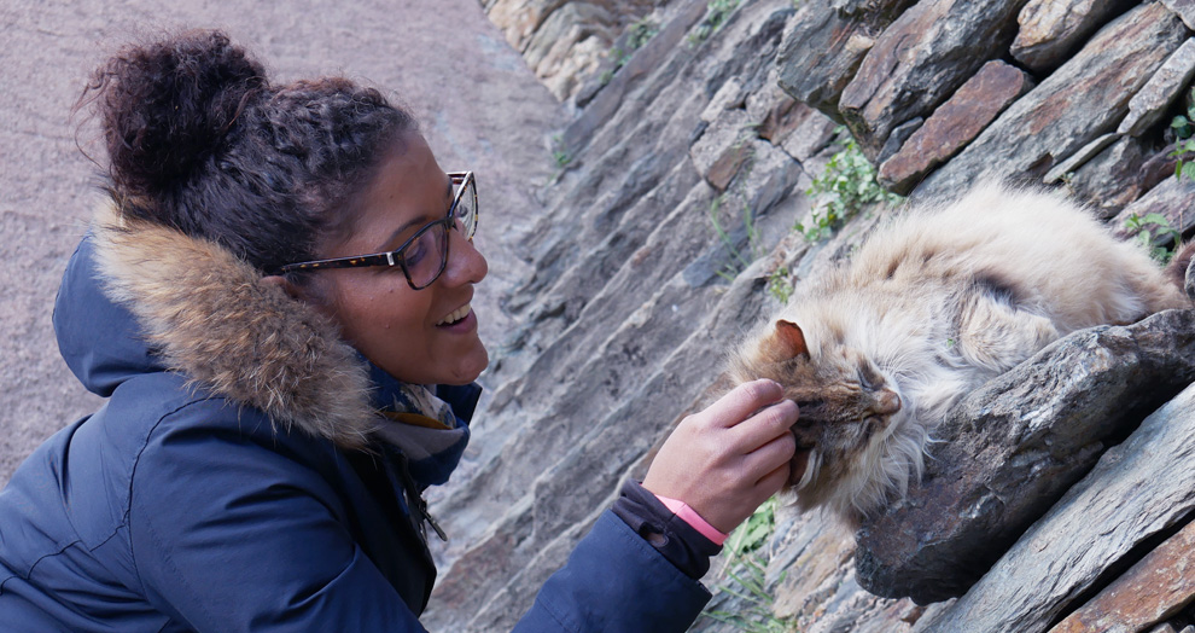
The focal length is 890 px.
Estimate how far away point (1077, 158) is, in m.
3.094
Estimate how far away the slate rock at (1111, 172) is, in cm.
302.9
